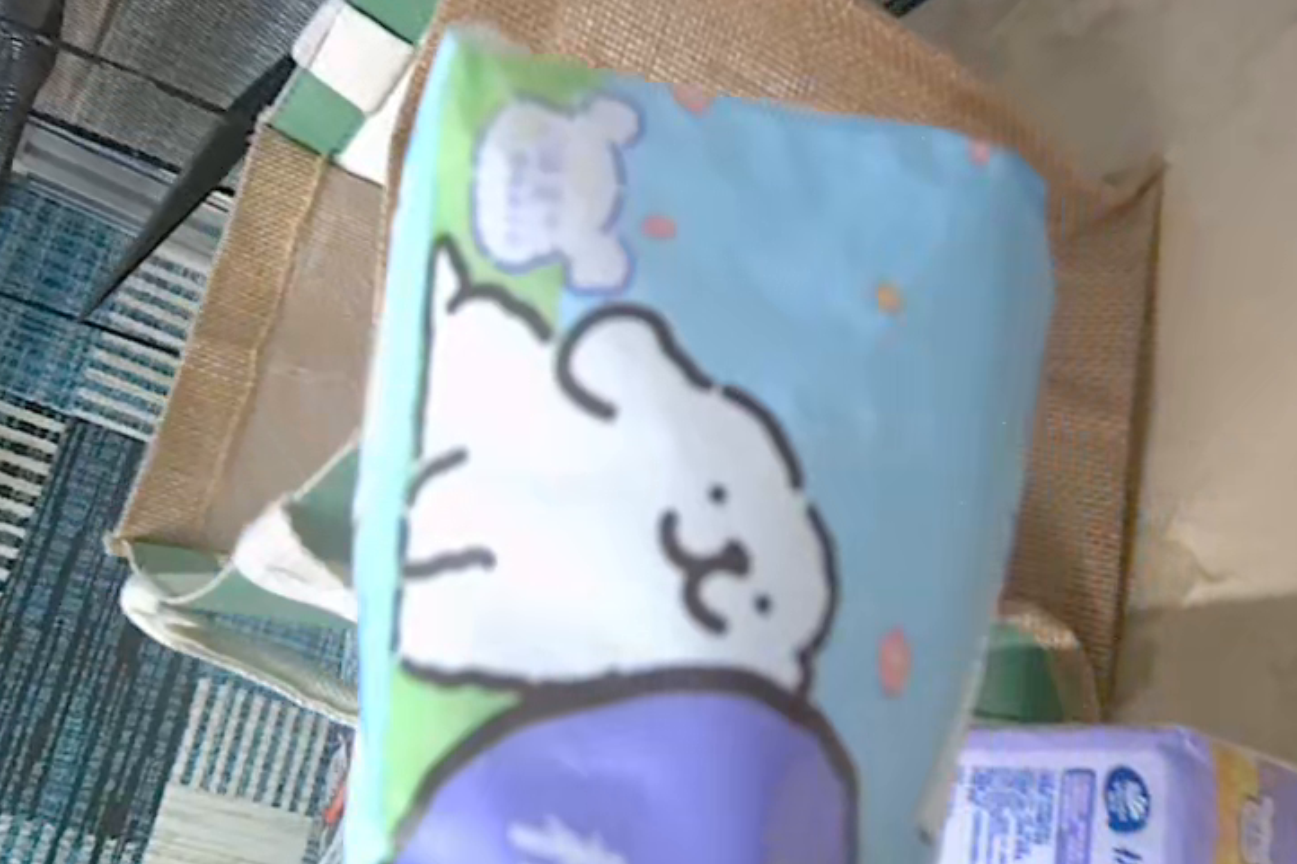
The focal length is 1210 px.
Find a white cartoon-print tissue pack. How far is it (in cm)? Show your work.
Location: (710, 304)
Edges: (360, 741), (940, 824)
Span in pixels = √((940 − 360)² + (824 − 741)²) = 586 px
Real span ≈ 3.9 cm
Distance from the camera = focal length × real span / span in pixels = 1210 × 3.9 / 586 = 8.1 cm
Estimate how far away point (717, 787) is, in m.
0.070
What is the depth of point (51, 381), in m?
0.875
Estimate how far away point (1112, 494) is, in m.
0.363
